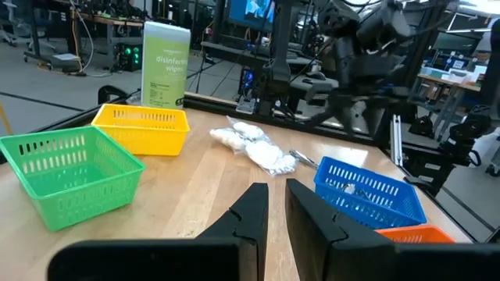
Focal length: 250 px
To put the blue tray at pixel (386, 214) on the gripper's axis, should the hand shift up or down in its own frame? down
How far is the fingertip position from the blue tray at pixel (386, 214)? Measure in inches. 11.9
